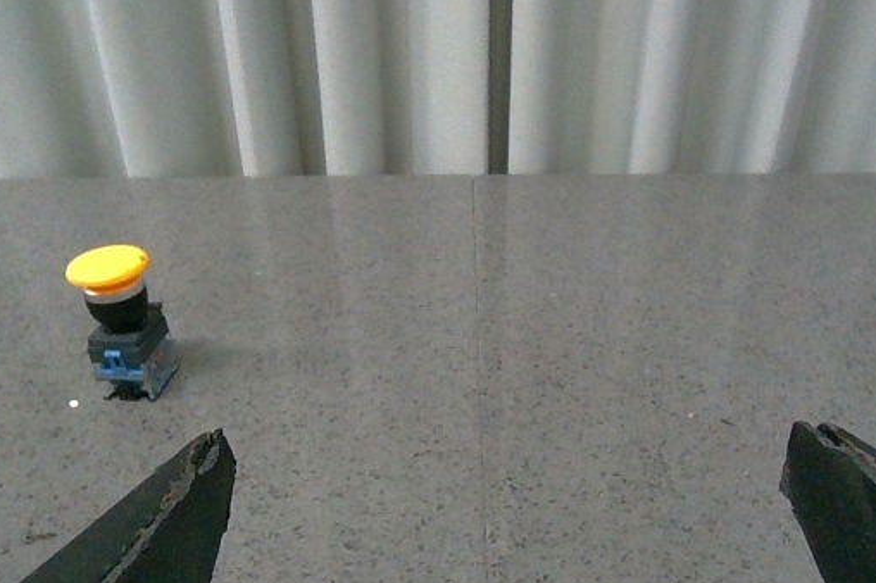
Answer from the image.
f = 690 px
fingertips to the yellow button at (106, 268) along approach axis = 0.22m
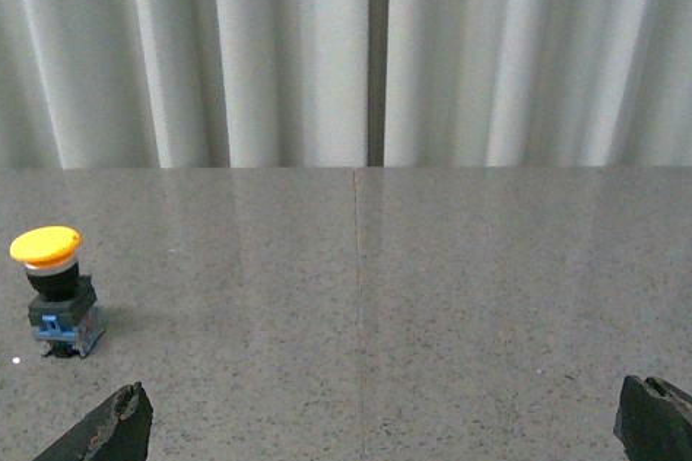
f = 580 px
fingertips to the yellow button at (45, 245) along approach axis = 0.22m
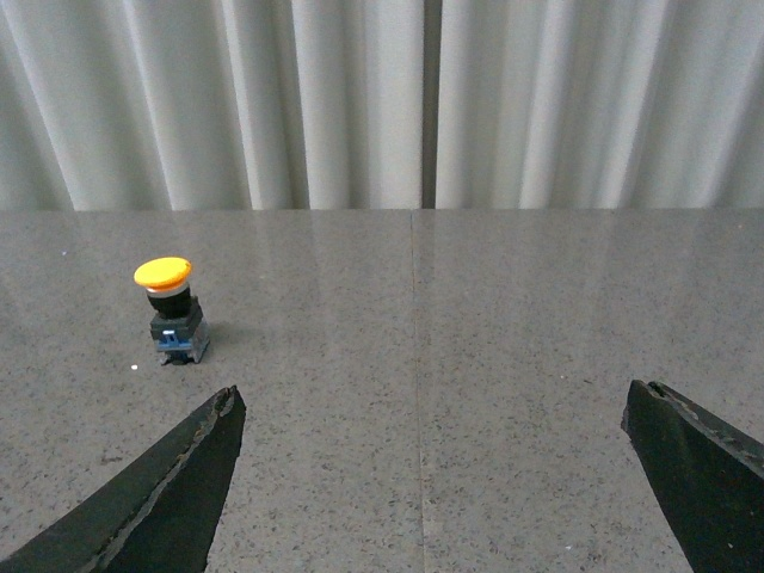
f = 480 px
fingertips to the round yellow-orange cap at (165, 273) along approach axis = 0.22m
